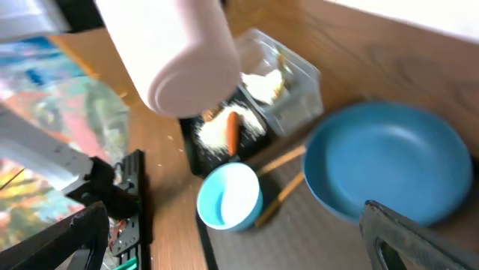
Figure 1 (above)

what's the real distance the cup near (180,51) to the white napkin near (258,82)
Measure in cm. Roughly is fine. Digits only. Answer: 54
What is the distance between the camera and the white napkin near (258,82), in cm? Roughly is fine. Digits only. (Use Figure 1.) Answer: 64
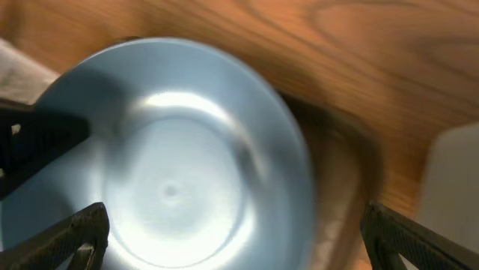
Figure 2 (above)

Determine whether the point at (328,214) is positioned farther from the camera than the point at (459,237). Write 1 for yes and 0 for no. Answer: 1
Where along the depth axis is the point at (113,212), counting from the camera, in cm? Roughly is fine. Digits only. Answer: 21
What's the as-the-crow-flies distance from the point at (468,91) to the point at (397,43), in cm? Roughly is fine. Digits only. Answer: 7
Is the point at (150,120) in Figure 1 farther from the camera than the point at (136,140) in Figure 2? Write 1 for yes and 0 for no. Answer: 1
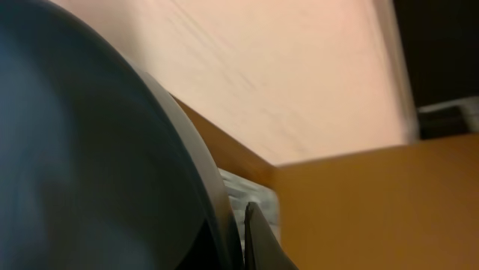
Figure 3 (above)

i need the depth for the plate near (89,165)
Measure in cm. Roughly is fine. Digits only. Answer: 13
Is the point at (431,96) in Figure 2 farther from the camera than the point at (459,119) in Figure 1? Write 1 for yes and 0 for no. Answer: 0
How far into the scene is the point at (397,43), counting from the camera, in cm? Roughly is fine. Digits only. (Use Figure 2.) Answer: 23
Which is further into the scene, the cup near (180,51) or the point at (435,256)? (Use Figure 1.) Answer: cup near (180,51)
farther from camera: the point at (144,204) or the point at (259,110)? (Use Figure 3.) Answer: point at (259,110)
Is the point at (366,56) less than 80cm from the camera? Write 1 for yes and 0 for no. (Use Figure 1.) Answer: 1
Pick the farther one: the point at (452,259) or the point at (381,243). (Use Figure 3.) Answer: point at (381,243)
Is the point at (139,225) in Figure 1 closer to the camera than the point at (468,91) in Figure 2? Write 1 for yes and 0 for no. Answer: 0
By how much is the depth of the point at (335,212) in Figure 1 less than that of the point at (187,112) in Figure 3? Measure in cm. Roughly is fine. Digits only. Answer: 18
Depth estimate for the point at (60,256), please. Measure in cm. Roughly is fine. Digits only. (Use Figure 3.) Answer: 15
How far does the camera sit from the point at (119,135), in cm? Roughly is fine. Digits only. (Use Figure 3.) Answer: 12
